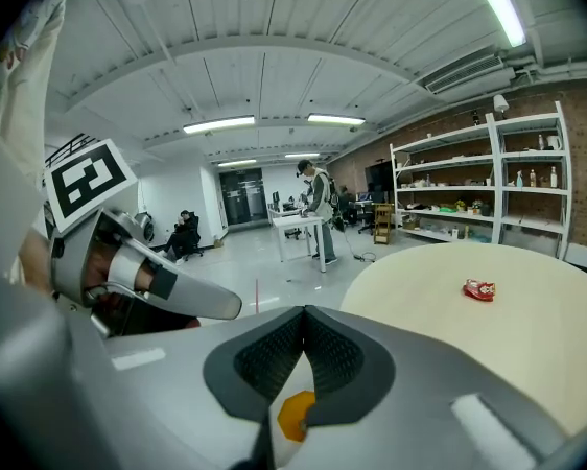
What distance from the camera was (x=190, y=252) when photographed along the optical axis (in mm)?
3722

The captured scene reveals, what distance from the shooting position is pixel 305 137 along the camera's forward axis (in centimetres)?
424.8

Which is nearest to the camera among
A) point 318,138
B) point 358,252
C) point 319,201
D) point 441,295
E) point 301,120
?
point 441,295

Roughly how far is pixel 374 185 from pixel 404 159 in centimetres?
102.0

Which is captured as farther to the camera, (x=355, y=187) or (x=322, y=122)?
(x=355, y=187)

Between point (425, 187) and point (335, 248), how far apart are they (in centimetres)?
203.3

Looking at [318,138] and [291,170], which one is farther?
[291,170]

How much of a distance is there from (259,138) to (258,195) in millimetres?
1918

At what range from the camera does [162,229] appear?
12.349ft

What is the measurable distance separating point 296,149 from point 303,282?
4548 millimetres

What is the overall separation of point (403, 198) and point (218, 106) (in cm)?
436.6

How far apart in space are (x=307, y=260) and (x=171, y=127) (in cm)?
366.3

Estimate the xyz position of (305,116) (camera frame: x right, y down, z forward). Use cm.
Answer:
(23.0, -265.0, 303.1)

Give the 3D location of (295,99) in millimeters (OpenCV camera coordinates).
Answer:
(-14, -2457, 2349)

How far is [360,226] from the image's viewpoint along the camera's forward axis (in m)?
4.395

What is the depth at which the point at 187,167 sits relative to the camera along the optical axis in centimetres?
381.0

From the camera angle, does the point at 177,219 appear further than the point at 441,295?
Yes

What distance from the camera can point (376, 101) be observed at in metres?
2.340

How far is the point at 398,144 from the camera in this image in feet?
10.135

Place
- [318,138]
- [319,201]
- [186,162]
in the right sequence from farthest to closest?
1. [318,138]
2. [186,162]
3. [319,201]

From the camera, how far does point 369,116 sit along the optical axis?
3.000 m

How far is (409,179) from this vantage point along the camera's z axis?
3005 mm

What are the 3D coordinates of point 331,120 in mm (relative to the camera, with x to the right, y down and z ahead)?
(697, -2185, 2562)
